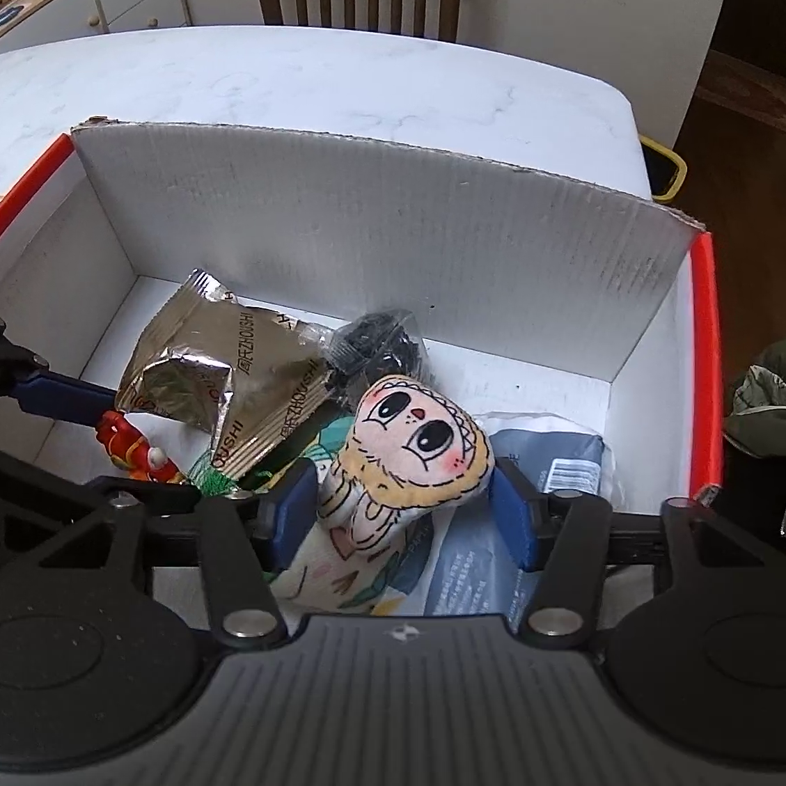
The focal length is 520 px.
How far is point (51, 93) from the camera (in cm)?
43.9
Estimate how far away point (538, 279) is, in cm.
20.2
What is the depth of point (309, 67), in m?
0.413
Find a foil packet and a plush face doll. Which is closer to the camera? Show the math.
Foil packet: at (232, 369), depth ≈ 19.7 cm
Plush face doll: at (414, 454), depth ≈ 13.2 cm
Depths: 13.2 < 19.7
Closer to the camera: plush face doll
